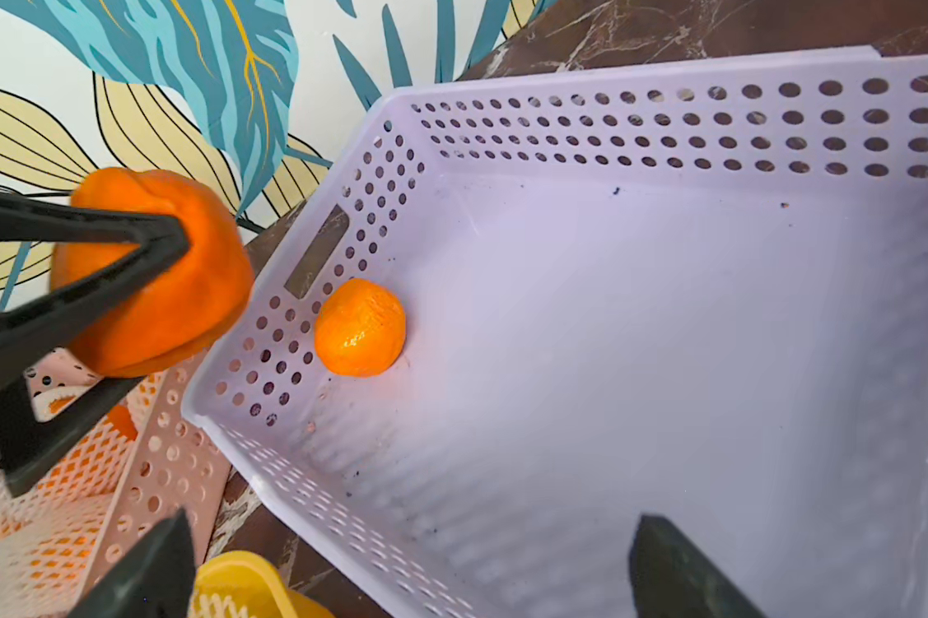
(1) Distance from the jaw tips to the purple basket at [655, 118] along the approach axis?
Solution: around 232 millimetres
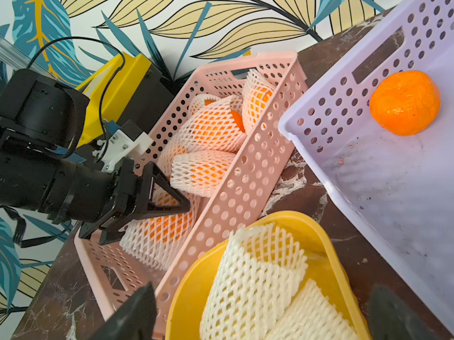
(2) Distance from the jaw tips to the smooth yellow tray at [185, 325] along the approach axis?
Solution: around 94 millimetres
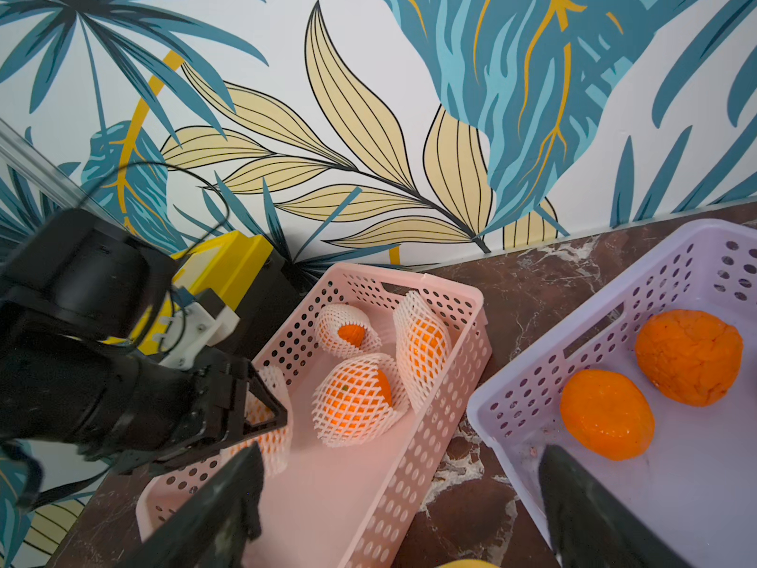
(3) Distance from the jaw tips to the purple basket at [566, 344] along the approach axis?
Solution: around 147 millimetres
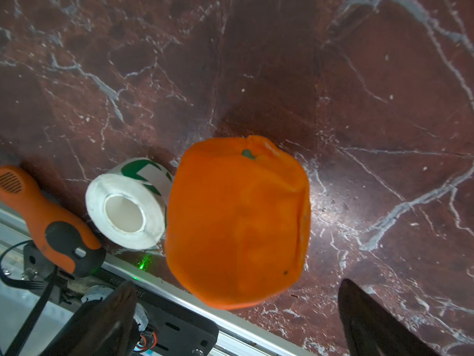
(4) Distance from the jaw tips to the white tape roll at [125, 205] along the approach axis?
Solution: around 46 millimetres
